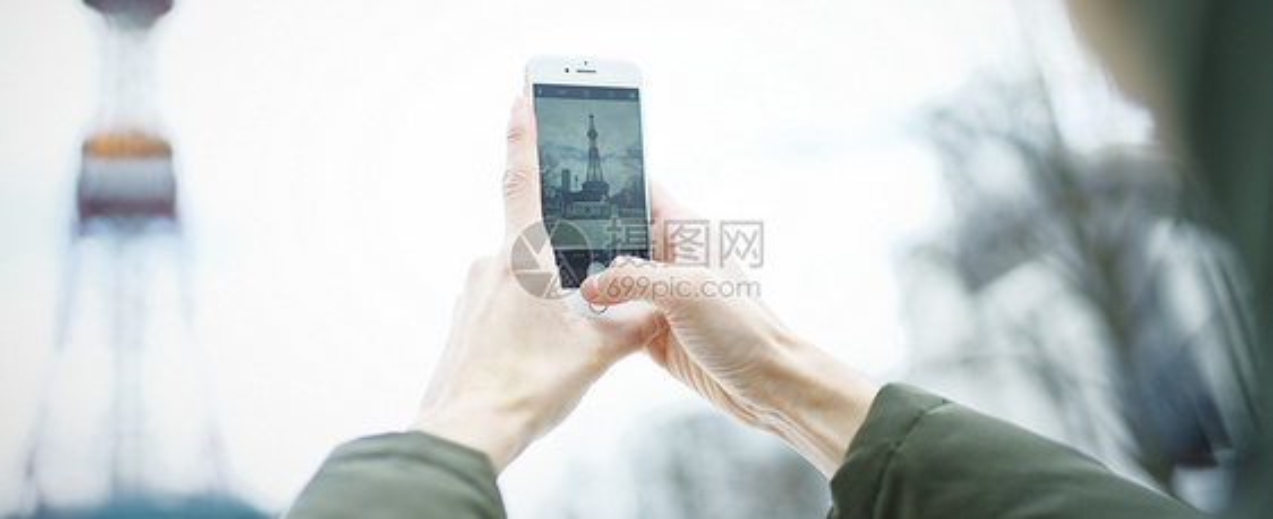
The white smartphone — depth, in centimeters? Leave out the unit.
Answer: 59.1
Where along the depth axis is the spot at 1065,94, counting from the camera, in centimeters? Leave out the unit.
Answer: 73.9
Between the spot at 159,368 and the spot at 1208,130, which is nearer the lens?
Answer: spot at 159,368
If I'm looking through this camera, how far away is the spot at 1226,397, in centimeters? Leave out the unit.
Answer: 73.9
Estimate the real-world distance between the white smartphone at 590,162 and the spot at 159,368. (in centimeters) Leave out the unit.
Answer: 26.0
